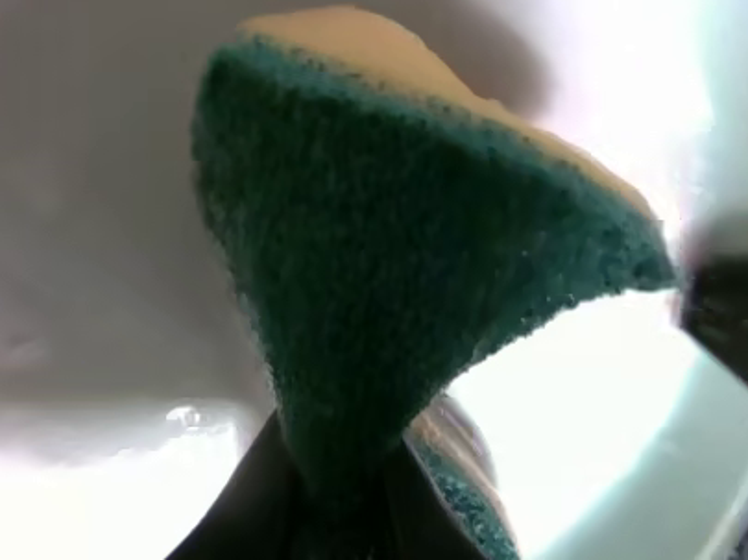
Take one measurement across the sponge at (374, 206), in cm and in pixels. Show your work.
Real size: about 5.8 cm
Edges: (244, 25), (483, 358)
Size in the image = sqrt((483 - 244)^2 + (358 - 25)^2) = 410 px
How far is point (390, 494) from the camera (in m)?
0.066
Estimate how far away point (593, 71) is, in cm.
11.0
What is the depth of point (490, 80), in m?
0.105
